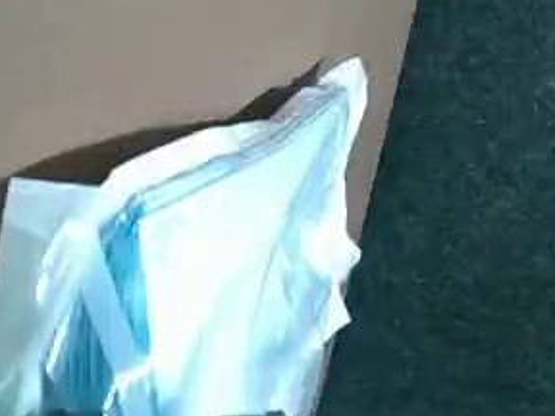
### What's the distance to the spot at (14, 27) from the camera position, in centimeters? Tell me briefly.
Seen from the camera, the spot at (14, 27) lies at a depth of 13cm.

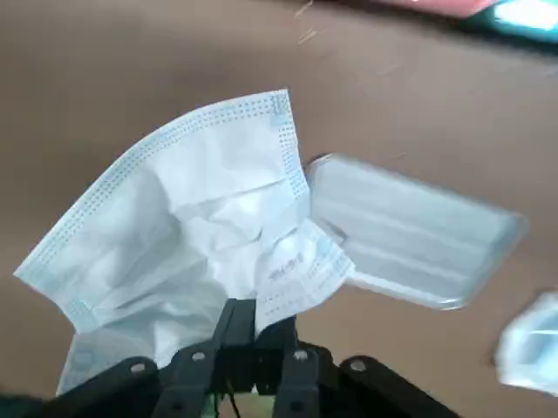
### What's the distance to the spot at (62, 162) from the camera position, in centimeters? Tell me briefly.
Seen from the camera, the spot at (62, 162) lies at a depth of 41cm.

